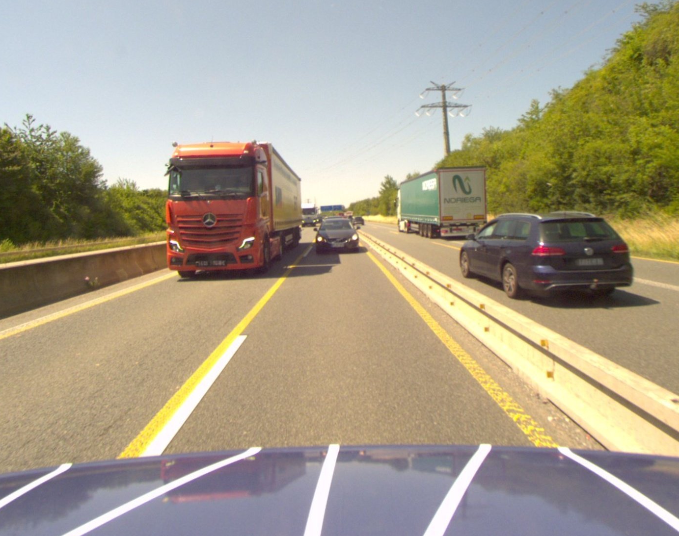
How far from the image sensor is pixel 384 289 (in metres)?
10.1

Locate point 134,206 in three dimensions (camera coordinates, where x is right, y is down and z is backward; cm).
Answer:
(-3106, -947, -6641)

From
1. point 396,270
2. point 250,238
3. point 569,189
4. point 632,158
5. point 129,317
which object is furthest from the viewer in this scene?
point 569,189

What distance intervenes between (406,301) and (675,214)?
14043 millimetres

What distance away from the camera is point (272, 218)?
14.1 meters

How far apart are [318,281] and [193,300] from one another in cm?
329

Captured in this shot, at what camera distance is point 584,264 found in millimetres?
5560

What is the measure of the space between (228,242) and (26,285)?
4.36 metres

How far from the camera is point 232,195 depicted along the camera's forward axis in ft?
37.5

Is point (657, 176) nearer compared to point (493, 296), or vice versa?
point (493, 296)

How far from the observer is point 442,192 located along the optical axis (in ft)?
74.0

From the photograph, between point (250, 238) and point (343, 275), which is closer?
point (250, 238)

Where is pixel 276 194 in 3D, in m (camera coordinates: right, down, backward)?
(-2.19, -2.55, -15.25)

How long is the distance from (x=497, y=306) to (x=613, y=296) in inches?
116

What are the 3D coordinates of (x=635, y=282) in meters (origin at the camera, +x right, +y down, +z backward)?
(3.20, 0.14, -4.93)

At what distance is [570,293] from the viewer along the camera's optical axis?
574cm

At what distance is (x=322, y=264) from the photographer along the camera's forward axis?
15505mm

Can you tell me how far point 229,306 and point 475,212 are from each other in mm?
16317

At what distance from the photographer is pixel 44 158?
49.8 metres

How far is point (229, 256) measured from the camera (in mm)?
11541

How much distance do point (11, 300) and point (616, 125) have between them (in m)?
22.3

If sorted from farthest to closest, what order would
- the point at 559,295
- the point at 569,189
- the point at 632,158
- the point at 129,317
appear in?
1. the point at 569,189
2. the point at 632,158
3. the point at 129,317
4. the point at 559,295
